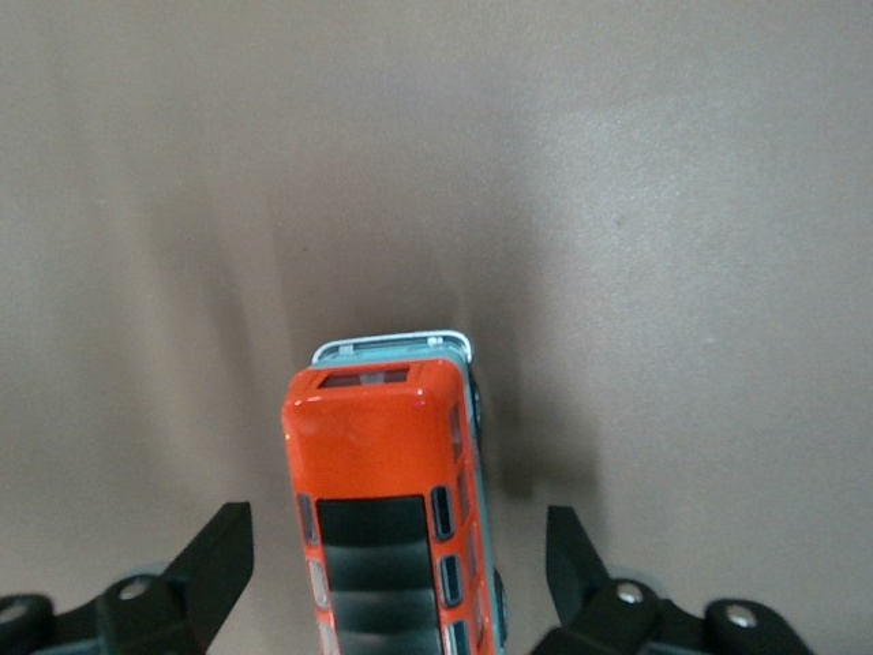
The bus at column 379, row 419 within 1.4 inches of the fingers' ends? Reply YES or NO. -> NO
